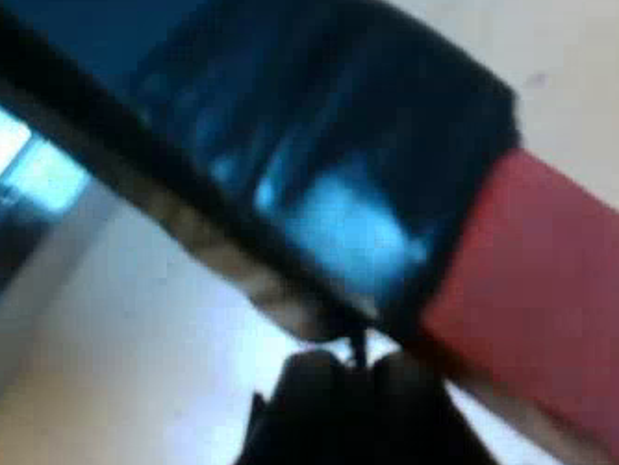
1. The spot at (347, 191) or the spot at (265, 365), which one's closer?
The spot at (347, 191)
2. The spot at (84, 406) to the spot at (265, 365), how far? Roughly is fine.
About 2 inches
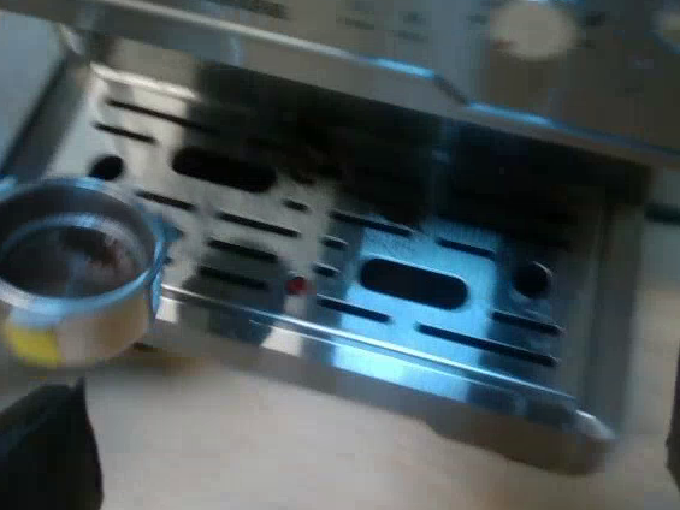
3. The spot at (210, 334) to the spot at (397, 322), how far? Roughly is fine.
About 4 inches
